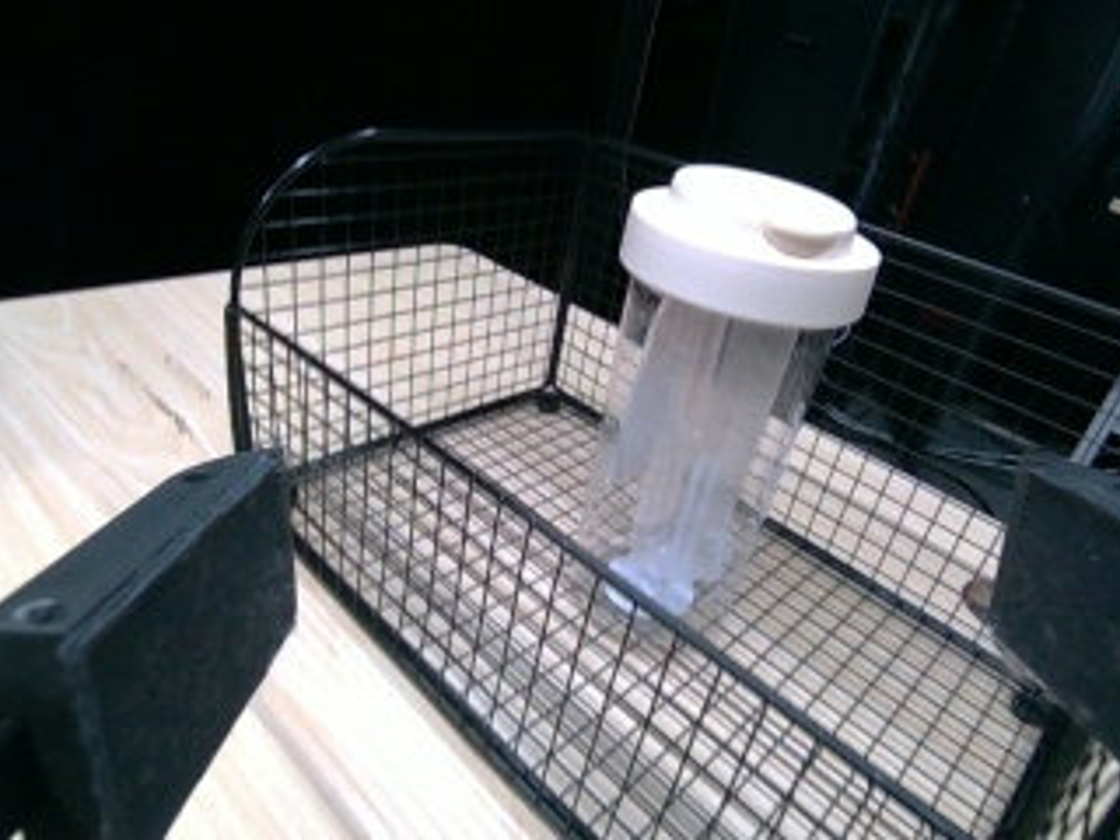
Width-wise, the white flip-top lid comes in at 8 cm.
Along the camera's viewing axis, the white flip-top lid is 23 cm out.
